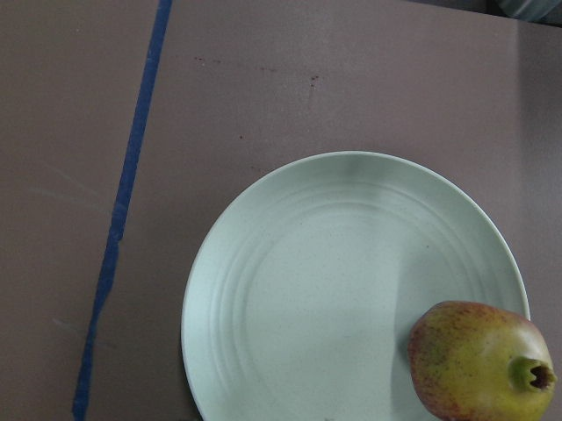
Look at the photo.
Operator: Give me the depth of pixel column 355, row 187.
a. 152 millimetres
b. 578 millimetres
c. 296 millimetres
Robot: c. 296 millimetres
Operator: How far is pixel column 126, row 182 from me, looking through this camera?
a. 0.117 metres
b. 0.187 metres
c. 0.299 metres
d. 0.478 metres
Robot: c. 0.299 metres
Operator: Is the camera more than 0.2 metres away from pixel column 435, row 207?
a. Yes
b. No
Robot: a. Yes
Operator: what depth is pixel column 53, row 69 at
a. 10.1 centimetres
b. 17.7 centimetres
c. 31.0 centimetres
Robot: c. 31.0 centimetres
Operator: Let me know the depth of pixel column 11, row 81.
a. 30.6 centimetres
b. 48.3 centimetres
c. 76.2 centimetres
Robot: a. 30.6 centimetres
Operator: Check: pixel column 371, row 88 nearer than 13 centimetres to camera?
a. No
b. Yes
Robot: a. No
